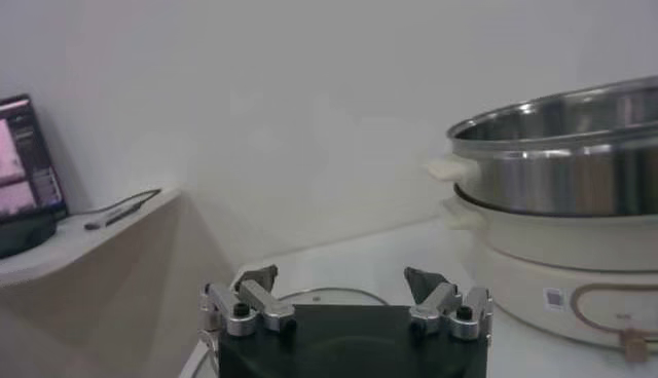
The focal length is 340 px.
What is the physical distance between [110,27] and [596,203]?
818 millimetres

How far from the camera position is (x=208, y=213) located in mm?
738

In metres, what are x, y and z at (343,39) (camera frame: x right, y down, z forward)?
(0.025, -0.286, 0.641)

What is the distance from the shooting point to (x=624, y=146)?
0.268m

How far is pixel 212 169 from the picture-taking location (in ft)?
2.338

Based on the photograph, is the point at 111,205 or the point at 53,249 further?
the point at 111,205

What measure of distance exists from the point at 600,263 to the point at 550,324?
9.0cm

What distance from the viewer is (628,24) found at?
59.7 centimetres

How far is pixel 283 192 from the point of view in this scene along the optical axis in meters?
0.719

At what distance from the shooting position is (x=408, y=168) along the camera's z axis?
0.696m

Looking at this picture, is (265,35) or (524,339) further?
(265,35)

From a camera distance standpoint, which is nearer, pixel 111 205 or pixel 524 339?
pixel 524 339

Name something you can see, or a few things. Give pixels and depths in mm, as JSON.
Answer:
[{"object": "steamer", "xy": [560, 206], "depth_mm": 305}]

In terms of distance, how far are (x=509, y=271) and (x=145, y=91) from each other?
27.94 inches

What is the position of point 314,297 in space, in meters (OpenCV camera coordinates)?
(-0.027, 0.174, 0.550)

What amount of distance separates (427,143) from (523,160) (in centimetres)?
37.3

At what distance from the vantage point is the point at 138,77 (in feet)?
2.201

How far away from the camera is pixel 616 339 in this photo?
31.7cm
